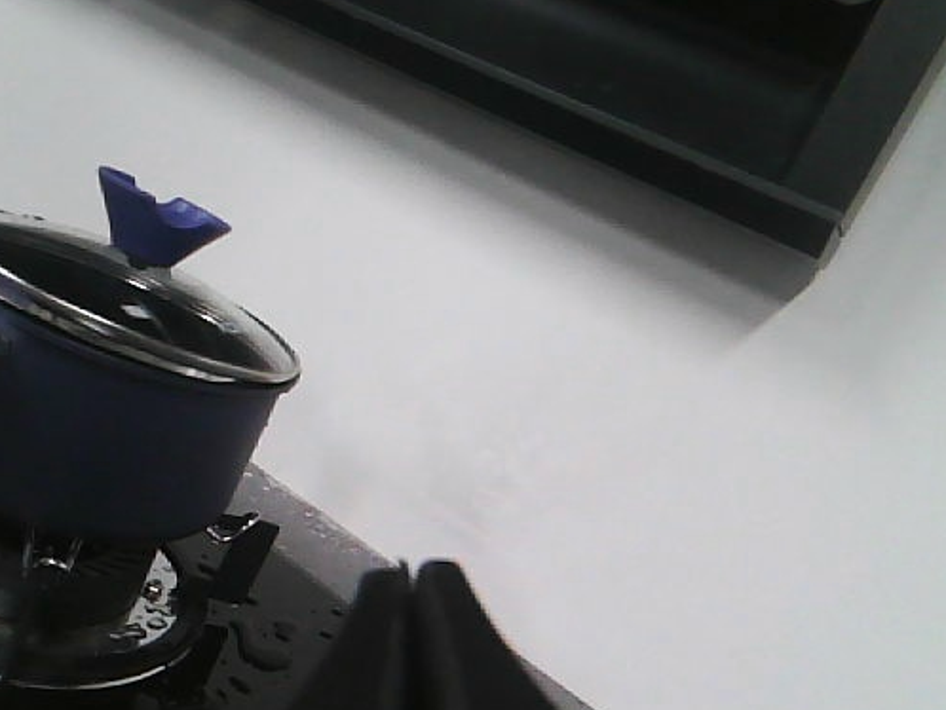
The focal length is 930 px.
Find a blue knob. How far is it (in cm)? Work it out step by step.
Location: (158, 215)
Endpoints: (135, 266), (163, 202)
Span in pixels = √((163 − 135)² + (266 − 202)²) = 70 px
True span ≈ 3.3 cm
Distance from the camera = focal length × true span / span in pixels = 930 × 3.3 / 70 = 43.8 cm
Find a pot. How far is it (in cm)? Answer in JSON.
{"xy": [80, 418], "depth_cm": 36.8}
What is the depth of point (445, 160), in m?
0.66
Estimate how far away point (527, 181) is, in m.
0.64
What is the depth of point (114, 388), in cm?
36.4
